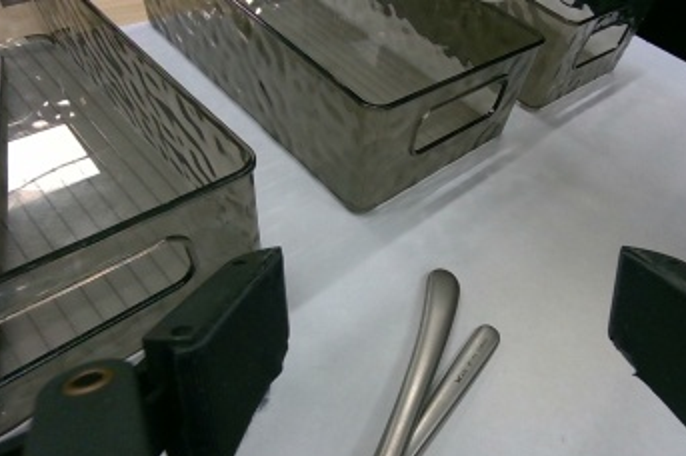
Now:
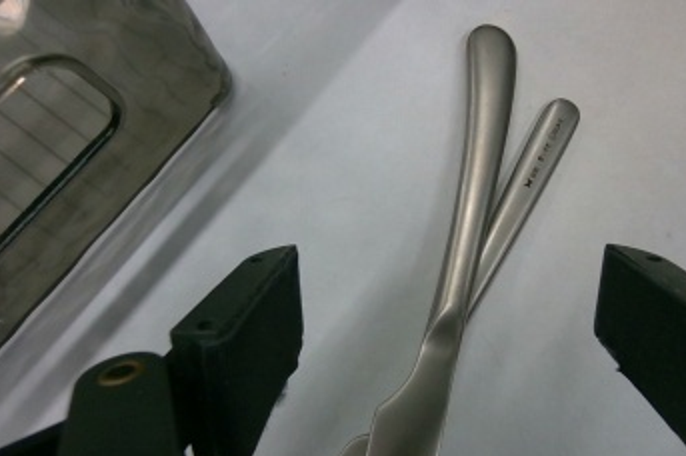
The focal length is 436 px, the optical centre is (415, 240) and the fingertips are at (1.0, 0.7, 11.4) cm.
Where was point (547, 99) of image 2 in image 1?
[478, 323]
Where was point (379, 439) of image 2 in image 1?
out of view
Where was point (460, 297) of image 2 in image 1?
out of view
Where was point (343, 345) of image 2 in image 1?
out of view
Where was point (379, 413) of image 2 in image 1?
out of view
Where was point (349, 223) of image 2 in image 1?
[319, 386]
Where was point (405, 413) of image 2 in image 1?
out of view
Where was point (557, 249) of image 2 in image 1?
[476, 435]
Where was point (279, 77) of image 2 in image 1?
[295, 275]
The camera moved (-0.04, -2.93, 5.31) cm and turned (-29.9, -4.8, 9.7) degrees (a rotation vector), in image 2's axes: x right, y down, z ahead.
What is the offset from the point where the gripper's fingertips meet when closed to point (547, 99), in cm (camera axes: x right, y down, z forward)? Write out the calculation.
Same point in image 1: (478, 323)
Lens distortion: small
Without the rotation = (478, 323) rotated by (29.9, 4.8, -9.7) degrees = (514, 73)
Shift in x = 514 - 547 = -33 px
Pixels from centre = 514 - 415 = 99 px
Depth = (focal length * move right - pixels from centre * move ahead) / shift = (436 * (-0.04) - 99 * 5.31) / (-33) = (-17.44 - 525.69) / (-33) = -543.13 / (-33) = 16.5 cm
Right of the camera = (x - centre x) * depth / focal length = (547 - 415) * 16.5 / 436 = 5.0 cm
Down from the camera = (y - centre y) * depth / focal length = (99 - 240) * 16.5 / 436 = -5.3 cm
From the fingertips = (right, down, depth) - fingertips = (5.0, -5.3, 16.5) - (1.0, 0.7, 11.4) = (4.0, -6.0, 5.1) cm
Between the fingers? no
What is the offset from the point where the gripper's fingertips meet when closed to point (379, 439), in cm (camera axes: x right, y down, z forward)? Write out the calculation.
Same point in image 1: out of view, so can't triangulate
Depth by eye ~ 12.5 cm
Right of the camera = (x - centre x) * depth / focal length = (379 - 415) * 12.5 / 436 = -1.0 cm
Down from the camera = (y - centre y) * depth / focal length = (439 - 240) * 12.5 / 436 = 5.7 cm
From the fingertips = (right, down, depth) - fingertips = (-1.0, 5.7, 12.5) - (1.0, 0.7, 11.4) = (-2.0, 5.0, 1.1) cm
Between the fingers? no
